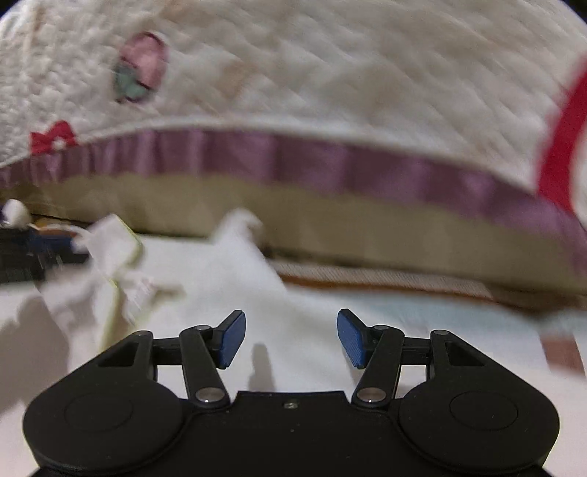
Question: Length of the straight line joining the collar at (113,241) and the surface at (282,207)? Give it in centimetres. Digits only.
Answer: 19.0

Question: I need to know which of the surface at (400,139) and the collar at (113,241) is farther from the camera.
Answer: collar at (113,241)

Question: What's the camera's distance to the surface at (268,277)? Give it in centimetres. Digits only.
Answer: 23.8

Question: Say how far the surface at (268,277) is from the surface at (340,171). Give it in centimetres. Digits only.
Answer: 10.9

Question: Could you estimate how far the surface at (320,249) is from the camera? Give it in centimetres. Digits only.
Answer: 24.5

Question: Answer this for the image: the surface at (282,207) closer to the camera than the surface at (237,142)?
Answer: no

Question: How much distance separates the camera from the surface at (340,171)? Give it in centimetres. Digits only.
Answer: 19.1

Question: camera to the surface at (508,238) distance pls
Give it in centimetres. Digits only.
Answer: 18.0

